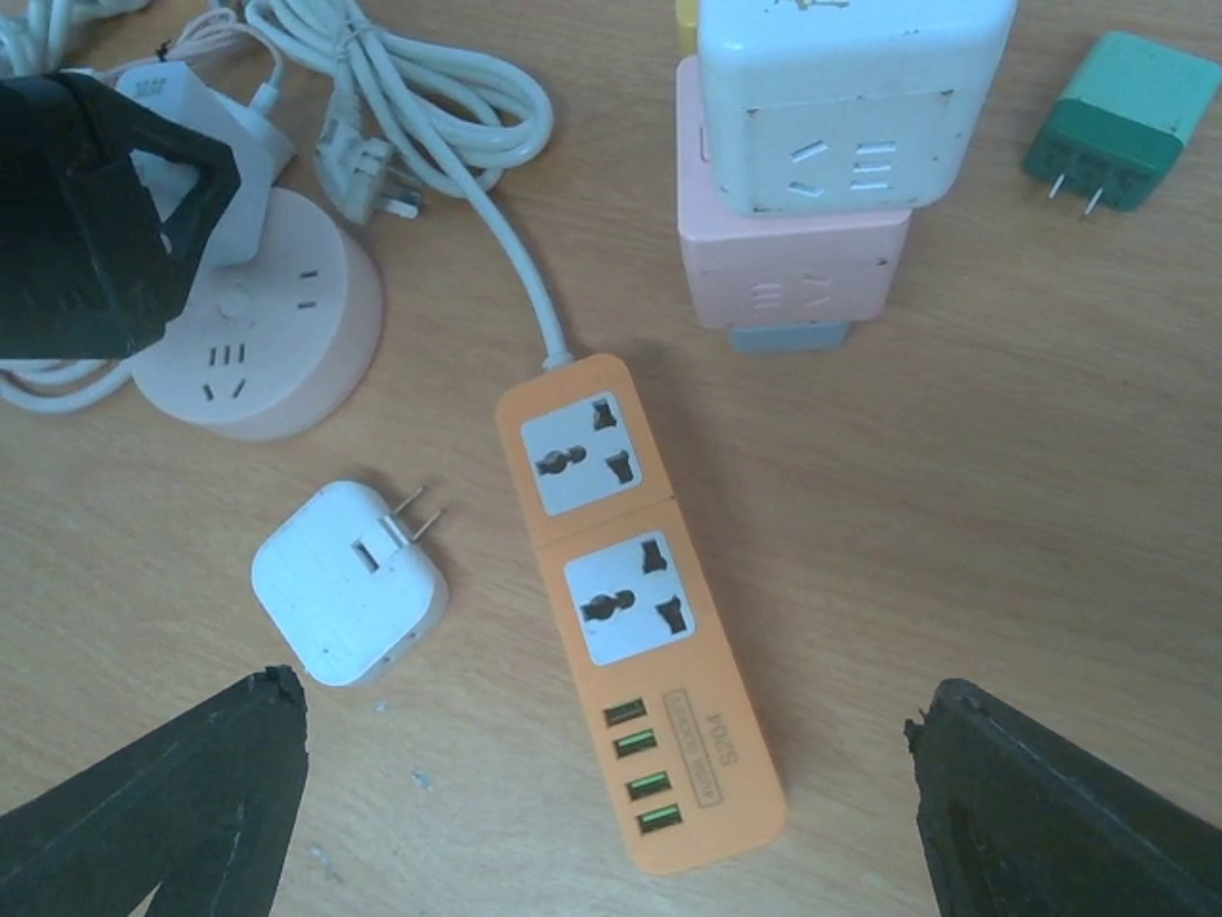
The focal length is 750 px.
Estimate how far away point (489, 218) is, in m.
0.291
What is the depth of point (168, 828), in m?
0.068
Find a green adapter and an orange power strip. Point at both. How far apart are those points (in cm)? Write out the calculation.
Green adapter: pixel (1121, 123), depth ≈ 23.8 cm
Orange power strip: pixel (684, 759), depth ≈ 21.8 cm
Difference across the image ≈ 24.2 cm
Depth difference = 23.8 - 21.8 = 2.0 cm
Distance = √(difference across the image² + depth difference²) = √(24.2² + 2.0²) = 24.3 cm
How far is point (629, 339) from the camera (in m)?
0.285
